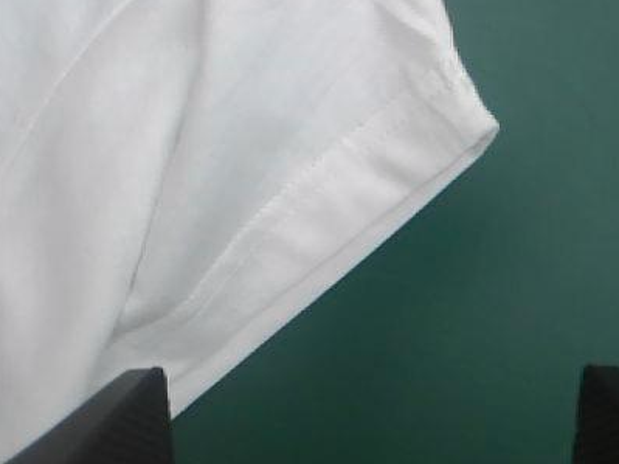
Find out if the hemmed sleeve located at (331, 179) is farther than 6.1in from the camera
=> yes
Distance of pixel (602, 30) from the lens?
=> about 8in
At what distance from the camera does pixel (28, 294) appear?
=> about 9in
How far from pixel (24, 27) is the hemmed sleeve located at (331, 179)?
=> about 4in
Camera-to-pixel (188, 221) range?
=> about 9in
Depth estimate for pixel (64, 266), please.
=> about 9in
